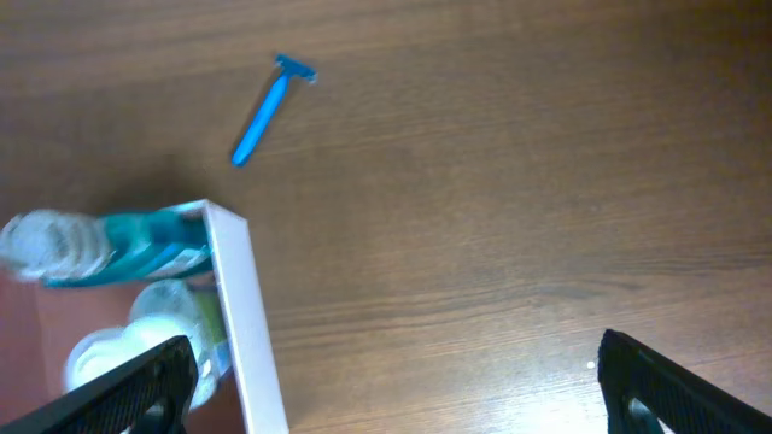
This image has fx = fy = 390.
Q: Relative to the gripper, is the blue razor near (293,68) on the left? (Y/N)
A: Y
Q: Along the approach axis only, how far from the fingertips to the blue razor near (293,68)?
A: About 0.322 meters
